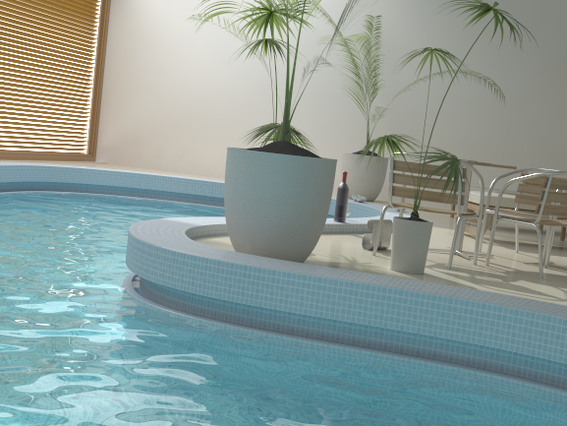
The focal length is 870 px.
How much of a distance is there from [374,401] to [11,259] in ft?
10.4

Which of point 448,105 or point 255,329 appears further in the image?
point 448,105

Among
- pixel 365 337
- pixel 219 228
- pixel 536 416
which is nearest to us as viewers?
pixel 536 416

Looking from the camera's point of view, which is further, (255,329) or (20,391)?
(255,329)

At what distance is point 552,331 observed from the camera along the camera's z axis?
3.96m

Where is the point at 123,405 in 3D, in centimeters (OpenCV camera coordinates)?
(-56, 67, 303)

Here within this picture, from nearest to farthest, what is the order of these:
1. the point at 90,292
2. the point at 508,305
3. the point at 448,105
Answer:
the point at 508,305 < the point at 90,292 < the point at 448,105

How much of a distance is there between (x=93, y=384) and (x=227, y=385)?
527mm

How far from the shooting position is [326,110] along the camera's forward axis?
13.6 m

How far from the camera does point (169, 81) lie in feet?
47.1

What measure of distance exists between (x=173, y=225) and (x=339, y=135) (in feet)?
26.4

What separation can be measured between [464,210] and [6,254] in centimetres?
339

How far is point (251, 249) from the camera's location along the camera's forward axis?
5.02 meters

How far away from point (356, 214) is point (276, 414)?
735 cm

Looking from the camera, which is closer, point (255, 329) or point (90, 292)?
point (255, 329)

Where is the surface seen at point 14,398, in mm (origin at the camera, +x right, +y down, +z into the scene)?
(-924, 637, 2967)

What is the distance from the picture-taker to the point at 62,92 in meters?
14.0

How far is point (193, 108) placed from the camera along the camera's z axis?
14266mm

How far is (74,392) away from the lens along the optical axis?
3.12 meters

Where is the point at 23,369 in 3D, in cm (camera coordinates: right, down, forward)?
(-100, 60, 332)

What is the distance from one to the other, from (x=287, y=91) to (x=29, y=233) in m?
2.97

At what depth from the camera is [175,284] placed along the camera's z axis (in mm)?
4633

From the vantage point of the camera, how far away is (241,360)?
12.6 ft
